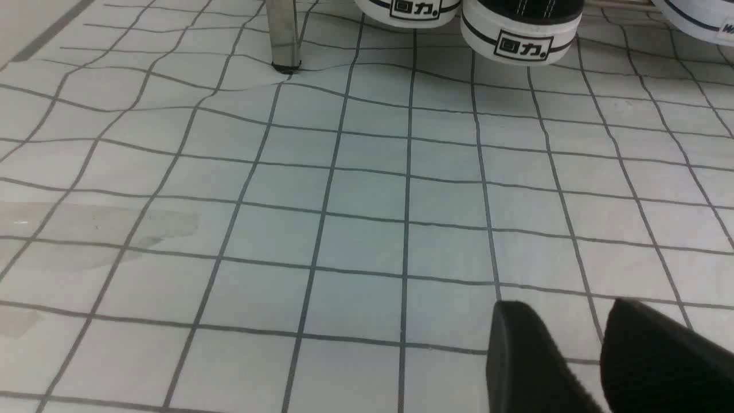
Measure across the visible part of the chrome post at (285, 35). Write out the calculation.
Real size: about 2.2 cm
Opposite edges: (270, 38), (299, 34)
Apparent size = sqrt((299 - 270)^2 + (38 - 34)^2) = 29 px
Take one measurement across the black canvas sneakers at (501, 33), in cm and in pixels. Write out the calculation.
Real size: about 7.3 cm
Opposite edges: (461, 33), (576, 33)
Apparent size = 576 - 461 = 115 px
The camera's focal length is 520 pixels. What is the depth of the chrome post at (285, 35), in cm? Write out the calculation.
Distance from the camera = focal length * real size / apparent size = 520 * 2.2 / 29 = 39.4 cm
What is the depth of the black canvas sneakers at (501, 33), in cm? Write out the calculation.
Distance from the camera = focal length * real size / apparent size = 520 * 7.3 / 115 = 33.0 cm
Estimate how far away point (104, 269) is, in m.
0.26
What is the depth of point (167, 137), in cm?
33.6
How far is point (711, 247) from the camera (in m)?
0.30
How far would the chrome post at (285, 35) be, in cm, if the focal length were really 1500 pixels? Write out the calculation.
Distance from the camera = focal length * real size / apparent size = 1500 * 2.2 / 29 = 113.8 cm
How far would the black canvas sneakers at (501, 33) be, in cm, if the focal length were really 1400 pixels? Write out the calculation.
Distance from the camera = focal length * real size / apparent size = 1400 * 7.3 / 115 = 88.9 cm
